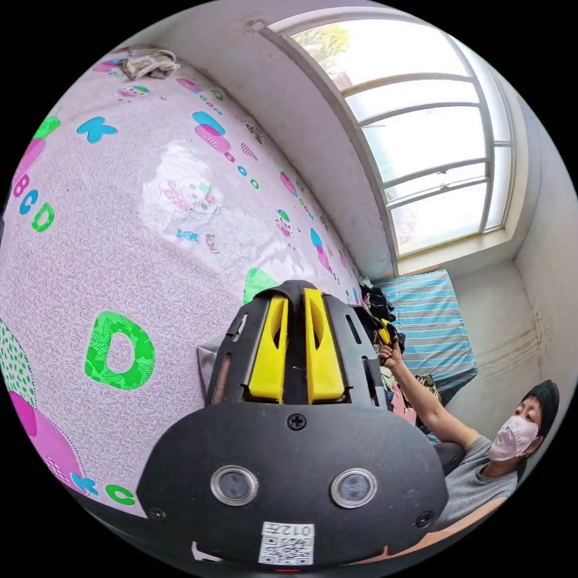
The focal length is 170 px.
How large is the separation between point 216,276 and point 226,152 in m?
0.41

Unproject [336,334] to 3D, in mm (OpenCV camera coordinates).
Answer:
(24, 22, 86)

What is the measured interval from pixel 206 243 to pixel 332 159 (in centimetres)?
99.7

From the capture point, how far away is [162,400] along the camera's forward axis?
14.7cm

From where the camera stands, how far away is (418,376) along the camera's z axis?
115.1cm

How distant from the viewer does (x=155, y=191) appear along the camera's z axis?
200mm

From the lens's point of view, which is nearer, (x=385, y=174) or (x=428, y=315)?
(x=385, y=174)

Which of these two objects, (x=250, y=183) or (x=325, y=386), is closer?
(x=325, y=386)

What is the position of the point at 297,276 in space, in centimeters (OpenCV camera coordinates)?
(1.9, -5.3, 55.1)

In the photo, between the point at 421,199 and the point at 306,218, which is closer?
the point at 306,218

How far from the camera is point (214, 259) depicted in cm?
28.6

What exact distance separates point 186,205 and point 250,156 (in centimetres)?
43.3

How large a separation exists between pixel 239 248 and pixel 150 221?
193 millimetres

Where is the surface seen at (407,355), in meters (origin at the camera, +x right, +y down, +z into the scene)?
(1.090, 0.588, 1.301)

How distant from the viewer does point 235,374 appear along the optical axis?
0.07 m

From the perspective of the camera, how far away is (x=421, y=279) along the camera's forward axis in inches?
61.48

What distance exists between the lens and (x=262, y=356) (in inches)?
2.94

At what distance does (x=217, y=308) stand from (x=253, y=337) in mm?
210

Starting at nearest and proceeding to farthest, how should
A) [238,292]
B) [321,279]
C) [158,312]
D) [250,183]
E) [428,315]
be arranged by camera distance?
[158,312]
[238,292]
[250,183]
[321,279]
[428,315]

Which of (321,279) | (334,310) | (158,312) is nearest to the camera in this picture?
(334,310)

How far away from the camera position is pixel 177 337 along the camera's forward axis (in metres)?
0.20

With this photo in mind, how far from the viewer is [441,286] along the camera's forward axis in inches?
54.44

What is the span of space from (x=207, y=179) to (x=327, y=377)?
43.4 centimetres
